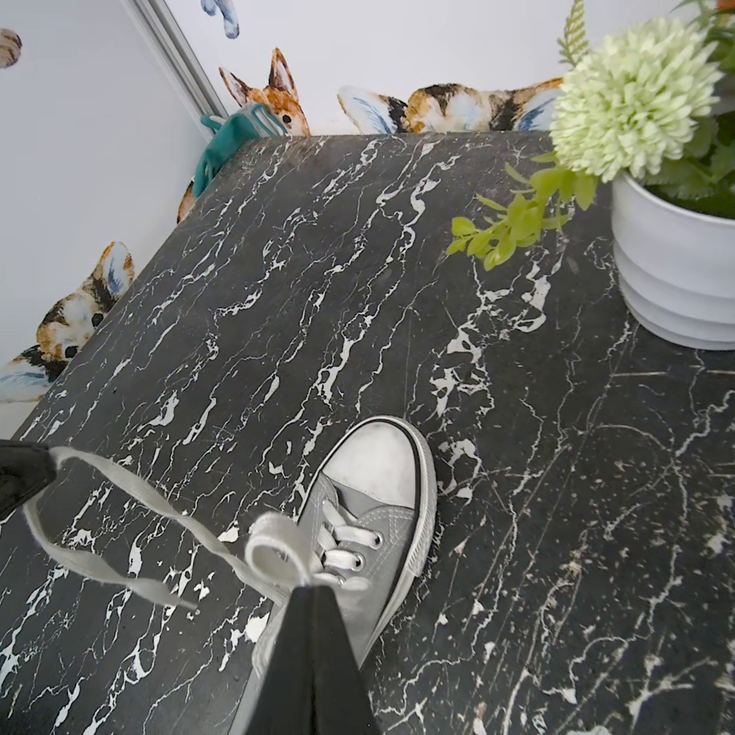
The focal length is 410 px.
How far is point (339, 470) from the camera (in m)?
0.281
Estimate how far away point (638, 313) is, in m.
0.279
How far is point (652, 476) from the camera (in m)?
0.242
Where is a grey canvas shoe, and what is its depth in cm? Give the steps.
Position in the image: (365, 516)
Edge pixels: (307, 496), (422, 568)
Apparent size = √((422 − 307)² + (568 − 496)²) = 136 px
True size ≈ 8.5 cm
Distance = focal length × true size / apparent size = 410 × 8.5 / 136 = 25.6 cm
